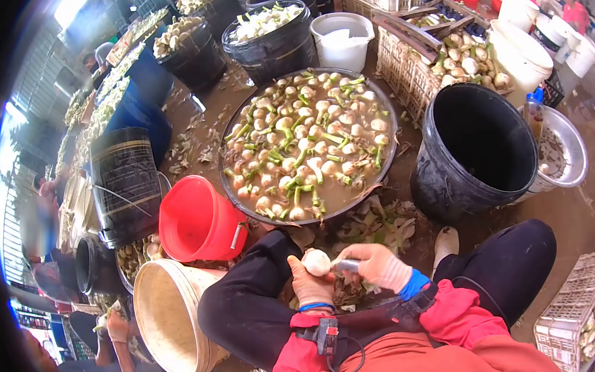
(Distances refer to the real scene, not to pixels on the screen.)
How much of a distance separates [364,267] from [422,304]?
125mm

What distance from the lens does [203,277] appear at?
51.5 centimetres

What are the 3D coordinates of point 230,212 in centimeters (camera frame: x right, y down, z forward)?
(-21.3, 8.0, 67.3)

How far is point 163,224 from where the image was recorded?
66.3 cm

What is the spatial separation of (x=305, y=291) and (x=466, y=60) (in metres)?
0.787

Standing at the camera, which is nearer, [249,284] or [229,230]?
[249,284]

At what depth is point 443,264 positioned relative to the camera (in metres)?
0.499

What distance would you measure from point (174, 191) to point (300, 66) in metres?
0.679

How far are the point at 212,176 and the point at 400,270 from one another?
35.64 inches

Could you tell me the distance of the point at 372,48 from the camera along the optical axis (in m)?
0.996

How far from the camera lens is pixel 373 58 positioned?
0.965 meters

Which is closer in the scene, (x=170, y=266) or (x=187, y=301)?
(x=187, y=301)

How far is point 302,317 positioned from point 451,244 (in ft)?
1.742

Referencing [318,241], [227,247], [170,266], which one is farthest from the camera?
[318,241]

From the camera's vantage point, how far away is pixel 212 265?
0.805 m

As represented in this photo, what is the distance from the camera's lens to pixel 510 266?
210 millimetres

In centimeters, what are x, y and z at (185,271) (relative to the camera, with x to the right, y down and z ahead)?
(-28.1, 19.9, 46.0)

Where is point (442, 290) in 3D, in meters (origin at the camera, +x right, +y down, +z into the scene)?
(0.239, 0.178, 0.283)

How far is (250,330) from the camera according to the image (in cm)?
34.2

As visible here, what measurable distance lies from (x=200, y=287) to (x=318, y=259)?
29.0 centimetres

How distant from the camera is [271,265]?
0.495 metres

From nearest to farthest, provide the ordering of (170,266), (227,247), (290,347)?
(290,347) < (170,266) < (227,247)

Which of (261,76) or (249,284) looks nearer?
(249,284)
